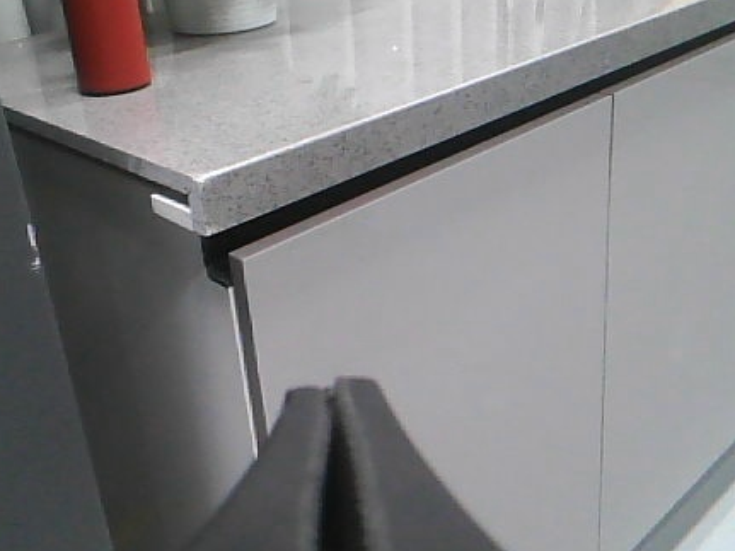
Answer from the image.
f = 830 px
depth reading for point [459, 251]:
77.9 centimeters.
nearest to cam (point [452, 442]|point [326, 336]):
Point [326, 336].
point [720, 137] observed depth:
107.6 centimeters.
